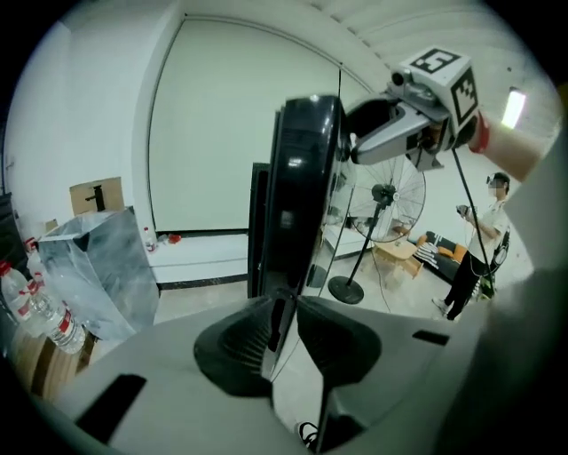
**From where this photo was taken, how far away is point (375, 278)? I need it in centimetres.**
161

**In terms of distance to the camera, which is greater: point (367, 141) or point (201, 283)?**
point (201, 283)

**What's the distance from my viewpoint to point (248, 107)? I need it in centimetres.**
89

